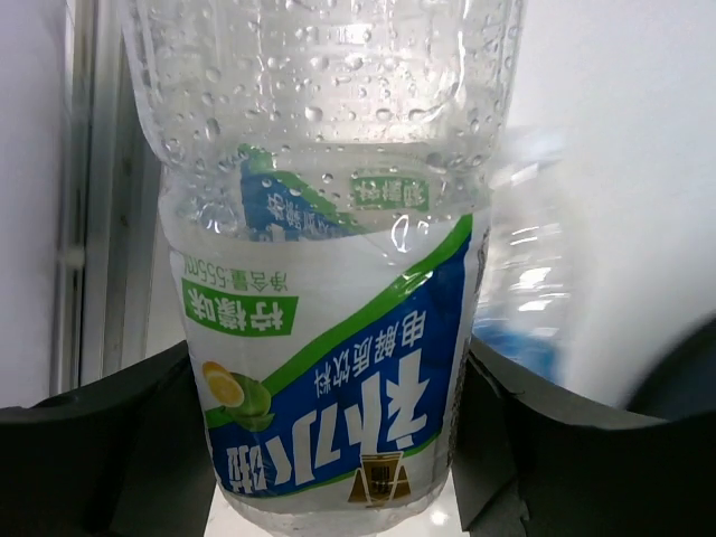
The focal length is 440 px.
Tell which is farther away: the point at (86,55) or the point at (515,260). the point at (515,260)
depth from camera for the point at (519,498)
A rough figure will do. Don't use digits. three inches
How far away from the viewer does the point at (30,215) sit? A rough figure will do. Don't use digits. seven inches
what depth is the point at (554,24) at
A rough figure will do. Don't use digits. eight inches
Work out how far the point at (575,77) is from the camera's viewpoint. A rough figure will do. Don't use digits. eight inches
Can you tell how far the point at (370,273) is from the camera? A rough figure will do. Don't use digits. three inches
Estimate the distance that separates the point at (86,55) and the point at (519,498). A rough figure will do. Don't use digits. eight inches
